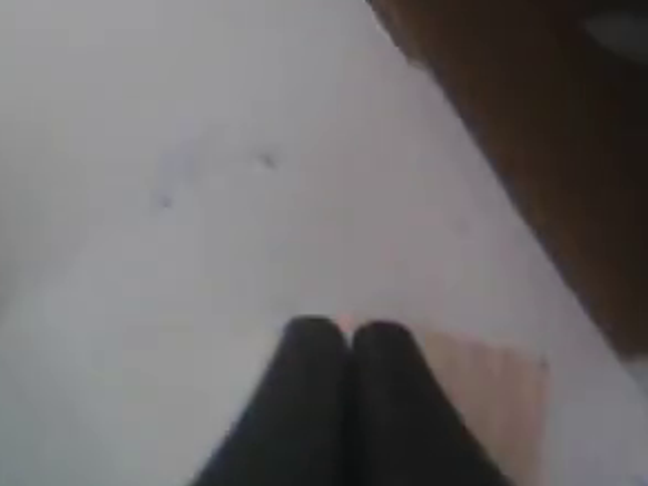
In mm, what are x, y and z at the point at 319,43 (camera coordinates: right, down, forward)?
(-2, -65, 353)

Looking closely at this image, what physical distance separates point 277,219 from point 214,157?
2.7cm

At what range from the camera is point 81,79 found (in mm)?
323

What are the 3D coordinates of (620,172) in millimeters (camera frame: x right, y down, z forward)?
(104, -25, 381)

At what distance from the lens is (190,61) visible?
33.6 centimetres

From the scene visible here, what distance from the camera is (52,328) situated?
30.7 centimetres

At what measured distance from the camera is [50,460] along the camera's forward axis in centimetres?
30.2

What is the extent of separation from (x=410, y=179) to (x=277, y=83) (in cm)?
5.3

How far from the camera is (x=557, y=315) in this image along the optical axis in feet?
1.20

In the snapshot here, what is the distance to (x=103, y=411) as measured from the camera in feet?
1.01

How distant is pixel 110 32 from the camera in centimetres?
32.9

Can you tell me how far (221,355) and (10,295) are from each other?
0.200 ft

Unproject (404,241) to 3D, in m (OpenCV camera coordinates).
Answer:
(0.026, 0.000, 0.350)

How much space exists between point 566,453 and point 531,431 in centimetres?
1.5

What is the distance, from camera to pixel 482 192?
1.191ft

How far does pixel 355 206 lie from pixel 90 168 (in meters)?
0.08

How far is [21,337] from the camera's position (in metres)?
0.30

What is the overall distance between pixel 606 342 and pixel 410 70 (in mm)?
113
